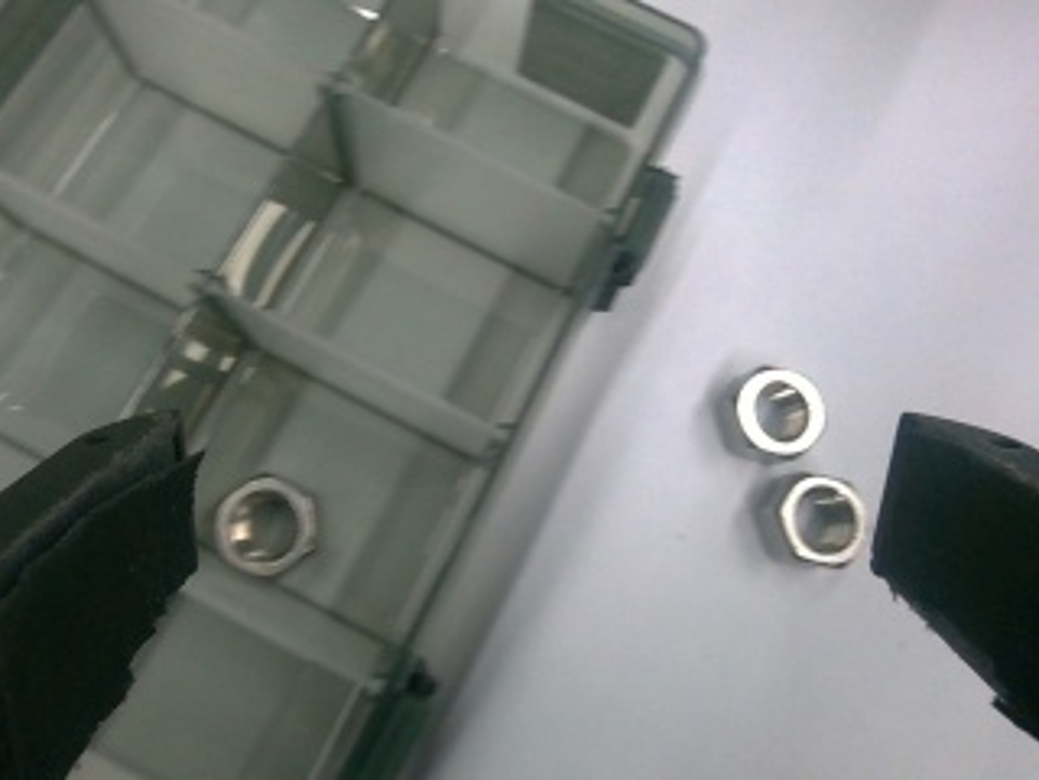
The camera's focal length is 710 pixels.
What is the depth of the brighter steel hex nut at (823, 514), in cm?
16.1
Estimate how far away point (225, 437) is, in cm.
16.2
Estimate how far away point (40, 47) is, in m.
0.15
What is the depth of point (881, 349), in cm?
18.0
